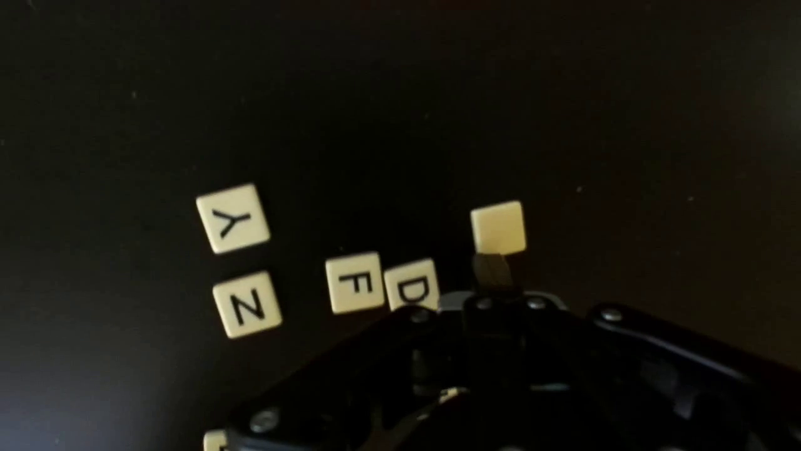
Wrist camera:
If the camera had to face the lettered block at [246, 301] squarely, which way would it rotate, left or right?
left
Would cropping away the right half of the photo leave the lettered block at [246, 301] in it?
yes
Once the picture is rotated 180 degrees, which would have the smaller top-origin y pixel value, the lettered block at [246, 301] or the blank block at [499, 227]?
the lettered block
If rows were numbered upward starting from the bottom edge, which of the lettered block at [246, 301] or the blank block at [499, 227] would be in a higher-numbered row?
the blank block
